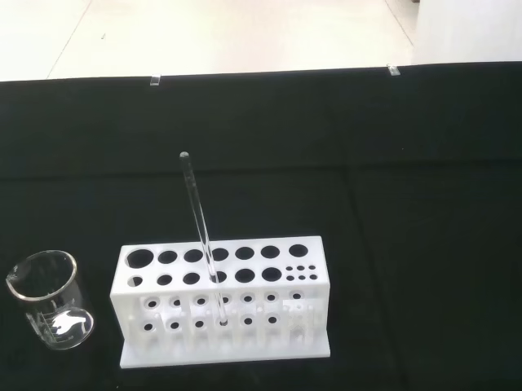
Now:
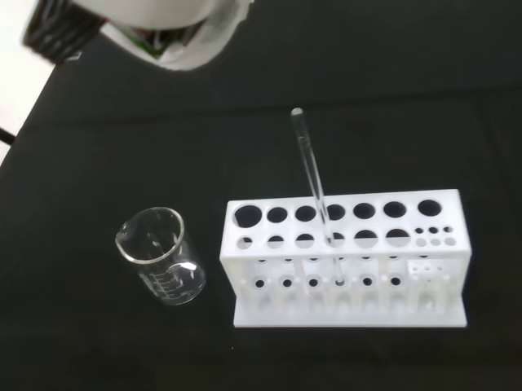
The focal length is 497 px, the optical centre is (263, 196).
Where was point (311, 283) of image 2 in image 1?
[198, 324]
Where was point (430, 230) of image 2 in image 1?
[298, 268]
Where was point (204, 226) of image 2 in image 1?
[96, 276]
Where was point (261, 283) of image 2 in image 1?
[150, 326]
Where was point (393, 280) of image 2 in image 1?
[270, 319]
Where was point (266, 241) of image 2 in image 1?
[156, 279]
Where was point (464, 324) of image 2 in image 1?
[328, 354]
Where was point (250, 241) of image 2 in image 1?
[141, 280]
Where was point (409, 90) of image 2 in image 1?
[288, 164]
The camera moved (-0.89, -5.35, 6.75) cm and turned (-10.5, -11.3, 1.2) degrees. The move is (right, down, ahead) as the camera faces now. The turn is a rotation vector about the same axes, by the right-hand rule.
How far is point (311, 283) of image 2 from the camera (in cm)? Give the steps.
In image 1: (198, 324)
Lens distortion: small
Corrected for the turn = (198, 324) rotated by (10.5, 11.3, -1.2) degrees = (299, 230)
Shift in y = 230 - 283 = -53 px
Pixels from centre = 230 - 196 = 34 px
Depth = (focal length * move down - pixels from centre * move ahead) / shift = (497 * (-5.35) - 34 * 6.75) / (-53) = (-2658.95 - 229.5) / (-53) = -2888.45 / (-53) = 54.5 cm
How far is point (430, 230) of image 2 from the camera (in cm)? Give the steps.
In image 1: (298, 268)
Lens distortion: small
Corrected for the turn = (298, 268) rotated by (10.5, 11.3, -1.2) degrees = (399, 175)
Shift in y = 175 - 230 = -55 px
Pixels from centre = 175 - 196 = -21 px
Depth = (focal length * move down - pixels from centre * move ahead) / shift = (497 * (-5.35) - (-21) * 6.75) / (-55) = (-2658.95 - (-141.75)) / (-55) = -2517.2 / (-55) = 45.8 cm
